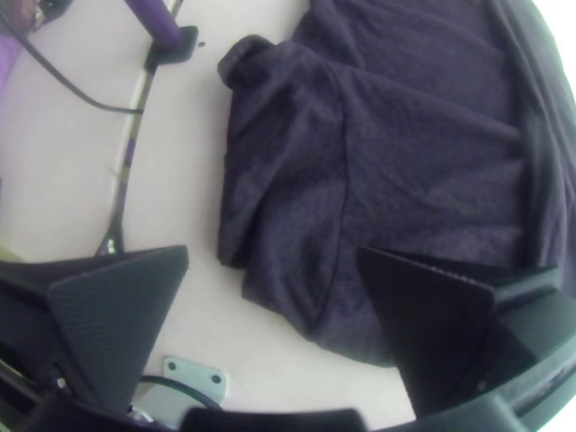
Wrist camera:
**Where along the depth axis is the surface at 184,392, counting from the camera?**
Roughly 7.4 inches from the viewpoint.

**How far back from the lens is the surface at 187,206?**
The camera is 8.2 inches from the surface at 187,206.

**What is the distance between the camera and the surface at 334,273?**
Maybe 7.1 inches.

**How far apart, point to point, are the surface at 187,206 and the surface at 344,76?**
The distance is about 6.1 inches.

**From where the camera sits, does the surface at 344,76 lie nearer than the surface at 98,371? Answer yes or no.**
No

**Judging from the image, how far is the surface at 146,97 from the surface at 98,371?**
The distance is about 9.9 inches.

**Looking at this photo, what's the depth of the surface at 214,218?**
8.1 inches.

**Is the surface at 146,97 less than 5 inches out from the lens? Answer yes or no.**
No

